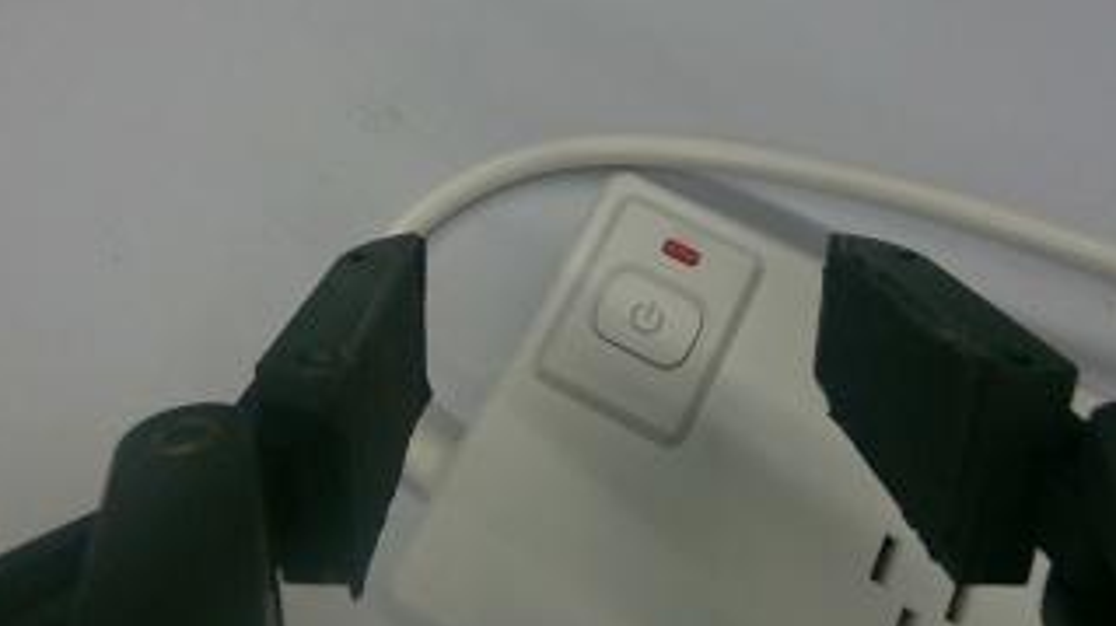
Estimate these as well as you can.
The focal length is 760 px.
<question>Would the white power strip have a smaller row number than the power button at x=645, y=319 in an image array where row 0 is the top?
(A) yes
(B) no</question>
<answer>B</answer>
<question>If the image is covered over from the bottom upward, is the power button at x=645, y=319 hidden before the white power strip?
(A) yes
(B) no</question>
<answer>B</answer>
